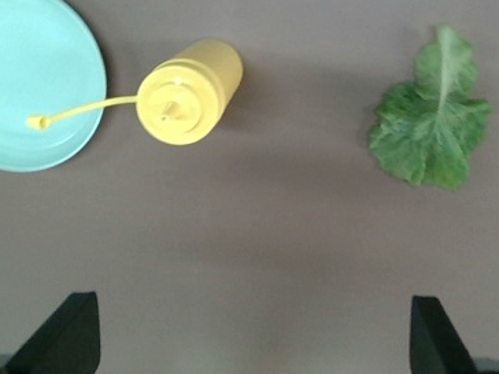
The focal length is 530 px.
<question>how far r the fingers from the green lettuce leaf at [424, 137]</question>
<answer>41.0 centimeters.</answer>
